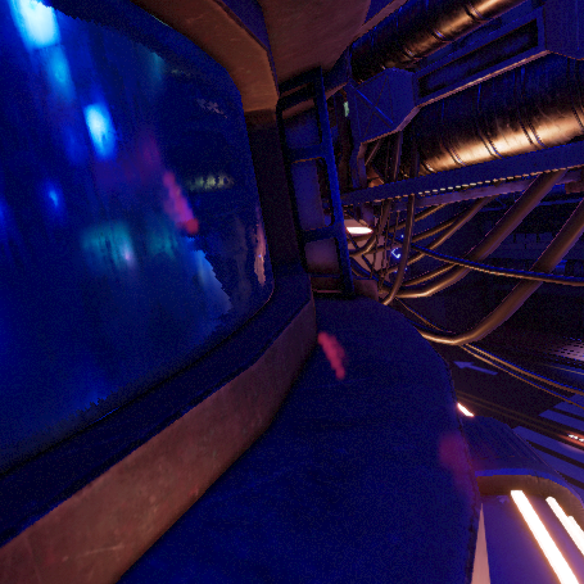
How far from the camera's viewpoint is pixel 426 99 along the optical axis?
4.80 metres

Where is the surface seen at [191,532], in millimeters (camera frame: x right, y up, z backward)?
(-209, -494, -838)

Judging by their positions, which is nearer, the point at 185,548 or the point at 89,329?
the point at 185,548

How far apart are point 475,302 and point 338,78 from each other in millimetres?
31295

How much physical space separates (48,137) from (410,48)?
222 inches

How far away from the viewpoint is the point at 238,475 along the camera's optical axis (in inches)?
39.3

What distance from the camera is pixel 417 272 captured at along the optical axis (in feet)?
105

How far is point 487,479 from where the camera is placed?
192 centimetres

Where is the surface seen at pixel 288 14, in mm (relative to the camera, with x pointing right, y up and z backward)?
(-22, 1196, -1767)

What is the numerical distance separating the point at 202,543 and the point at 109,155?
0.90m

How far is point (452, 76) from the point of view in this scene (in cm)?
449

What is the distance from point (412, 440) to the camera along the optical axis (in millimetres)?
1201

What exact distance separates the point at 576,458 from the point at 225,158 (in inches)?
772

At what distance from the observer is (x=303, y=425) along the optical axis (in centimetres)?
121

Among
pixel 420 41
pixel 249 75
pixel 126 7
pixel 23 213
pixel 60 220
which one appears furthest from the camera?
pixel 420 41

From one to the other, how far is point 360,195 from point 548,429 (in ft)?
57.2

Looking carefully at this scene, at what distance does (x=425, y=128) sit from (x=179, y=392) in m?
5.34

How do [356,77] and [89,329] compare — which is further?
[356,77]

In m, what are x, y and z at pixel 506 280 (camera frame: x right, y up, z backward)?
(15.76, 0.87, -31.50)

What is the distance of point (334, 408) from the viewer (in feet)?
4.34

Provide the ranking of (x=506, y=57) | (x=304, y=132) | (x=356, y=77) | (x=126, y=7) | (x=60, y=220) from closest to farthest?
(x=60, y=220)
(x=126, y=7)
(x=304, y=132)
(x=506, y=57)
(x=356, y=77)

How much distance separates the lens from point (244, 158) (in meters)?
1.85

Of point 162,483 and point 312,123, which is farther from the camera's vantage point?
point 312,123
